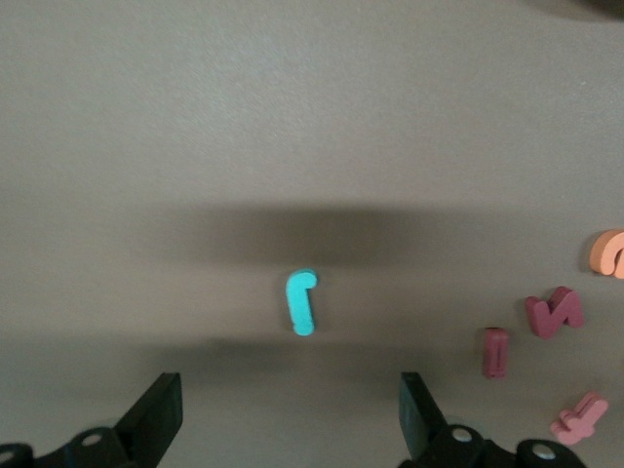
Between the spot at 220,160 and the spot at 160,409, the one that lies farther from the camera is the spot at 220,160.
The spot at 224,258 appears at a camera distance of 7.4 inches.
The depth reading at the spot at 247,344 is 7.8 inches.
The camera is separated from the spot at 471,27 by 6.7 inches.
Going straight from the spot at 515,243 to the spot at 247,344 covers 5.8 inches.
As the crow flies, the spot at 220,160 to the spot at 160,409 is 4.2 inches.
